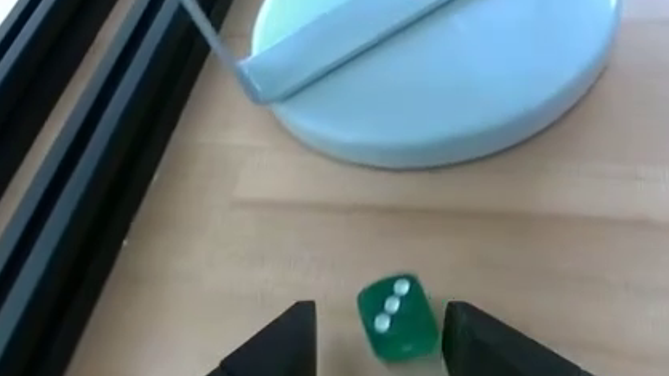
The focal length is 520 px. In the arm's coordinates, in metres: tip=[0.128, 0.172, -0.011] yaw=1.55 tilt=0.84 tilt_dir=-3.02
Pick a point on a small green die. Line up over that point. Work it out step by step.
Small green die: pixel (397, 320)
Going straight down, the gripper lands at: (379, 326)
Offset right in the image ≈ 0.004 m
Offset up in the image ≈ 0.001 m
Image right, in the arm's axes = (cos(yaw), sin(yaw)) = (cos(1.55), sin(1.55)) = (0.021, 1.000)
Image up, in the arm's axes = (-sin(yaw), cos(yaw)) = (-1.000, 0.021)
Move = offset right × image right + offset up × image up = 0.004 × (0.021, 1.000) + 0.001 × (-1.000, 0.021) = (-0.001, 0.004) m
Goal = tip + move = (0.128, 0.172) + (-0.001, 0.004) = (0.127, 0.176) m
Length of the move = √((-0.001)² + 0.004²) = 0.004 m
Already lined up (within 0.02 m)? 0.004 < 0.02, so yes
